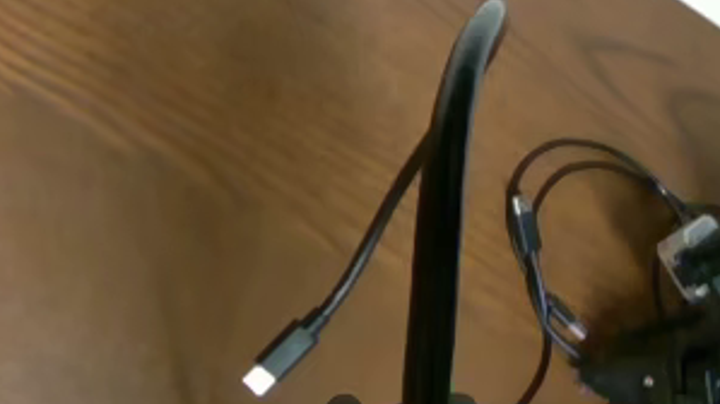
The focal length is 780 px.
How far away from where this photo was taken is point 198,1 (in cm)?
50.6

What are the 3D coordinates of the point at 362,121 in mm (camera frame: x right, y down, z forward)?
(2, -55, 530)

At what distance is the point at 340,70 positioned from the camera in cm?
53.2

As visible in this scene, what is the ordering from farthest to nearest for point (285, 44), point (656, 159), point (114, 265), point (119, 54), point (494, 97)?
1. point (656, 159)
2. point (494, 97)
3. point (285, 44)
4. point (119, 54)
5. point (114, 265)

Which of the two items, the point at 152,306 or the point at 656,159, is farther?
the point at 656,159

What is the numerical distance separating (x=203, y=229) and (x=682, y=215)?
37.8 cm

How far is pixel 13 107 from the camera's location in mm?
449

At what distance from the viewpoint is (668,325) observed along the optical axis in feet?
1.633

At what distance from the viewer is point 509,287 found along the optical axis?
0.542 metres

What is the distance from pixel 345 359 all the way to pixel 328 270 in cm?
5.5

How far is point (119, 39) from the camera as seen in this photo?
0.481 metres

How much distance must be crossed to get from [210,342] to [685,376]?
27.6 centimetres

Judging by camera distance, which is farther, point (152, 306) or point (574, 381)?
point (574, 381)

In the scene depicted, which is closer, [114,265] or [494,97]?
[114,265]

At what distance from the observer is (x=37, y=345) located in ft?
1.399

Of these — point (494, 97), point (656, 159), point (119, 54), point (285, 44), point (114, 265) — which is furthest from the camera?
point (656, 159)

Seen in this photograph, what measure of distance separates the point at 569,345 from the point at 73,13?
0.390 m

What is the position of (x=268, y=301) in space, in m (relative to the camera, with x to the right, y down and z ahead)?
(-0.054, 0.059, 0.477)

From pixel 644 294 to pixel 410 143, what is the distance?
21.6 centimetres

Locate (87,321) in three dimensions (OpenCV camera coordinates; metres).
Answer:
(-0.148, 0.064, 0.438)

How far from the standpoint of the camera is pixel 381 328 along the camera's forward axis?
50.0cm

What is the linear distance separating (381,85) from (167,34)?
14.6 centimetres

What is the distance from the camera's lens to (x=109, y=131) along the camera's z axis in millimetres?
466
